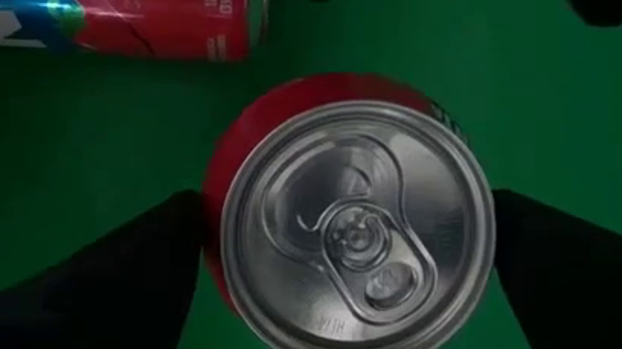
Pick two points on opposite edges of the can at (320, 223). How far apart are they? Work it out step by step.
Physical span ≈ 5.6 cm
Endpoints: (211, 229), (493, 216)
Apparent span = √((493 - 211)² + (229 - 216)²) = 282 px
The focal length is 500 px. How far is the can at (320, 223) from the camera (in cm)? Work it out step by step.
Depth = focal length × physical span / apparent span = 500 × 5.6 / 282 = 9.9 cm
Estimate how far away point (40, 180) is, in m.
0.206
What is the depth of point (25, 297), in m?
0.063
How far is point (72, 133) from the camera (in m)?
0.205
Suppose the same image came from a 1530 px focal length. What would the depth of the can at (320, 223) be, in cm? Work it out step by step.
Depth = focal length × physical span / apparent span = 1530 × 5.6 / 282 = 30.4 cm
